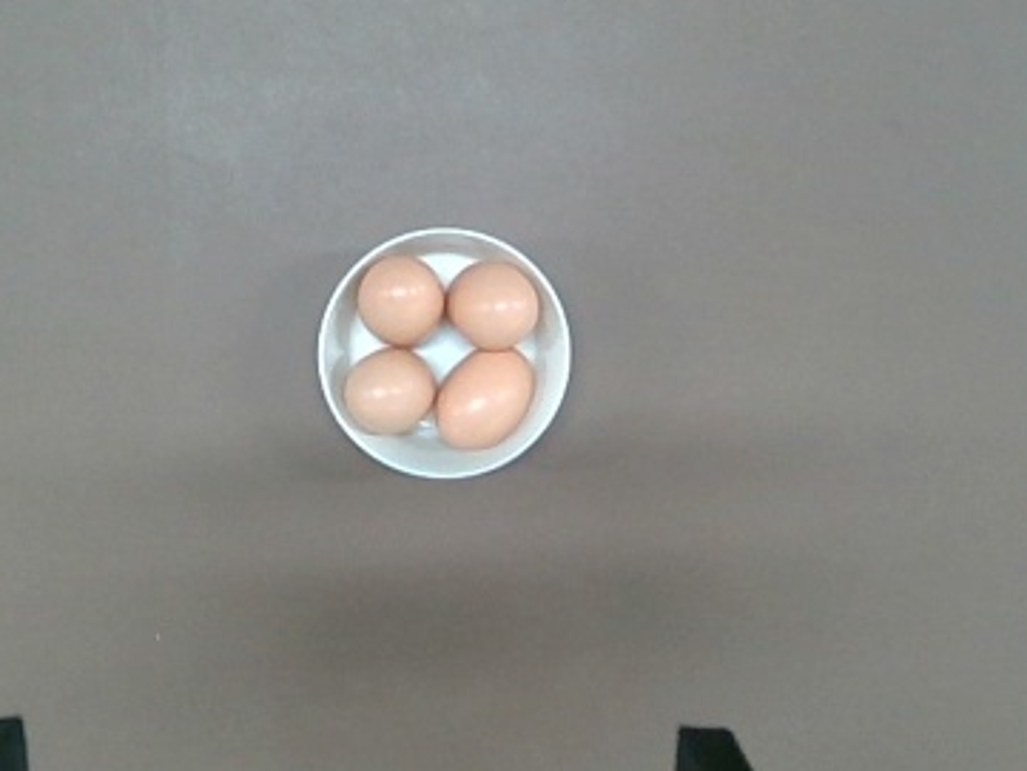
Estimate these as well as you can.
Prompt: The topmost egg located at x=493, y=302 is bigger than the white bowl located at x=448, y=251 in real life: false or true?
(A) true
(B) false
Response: (B) false

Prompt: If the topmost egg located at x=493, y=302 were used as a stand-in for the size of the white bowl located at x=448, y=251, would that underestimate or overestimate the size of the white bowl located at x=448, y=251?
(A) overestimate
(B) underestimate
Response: (B) underestimate

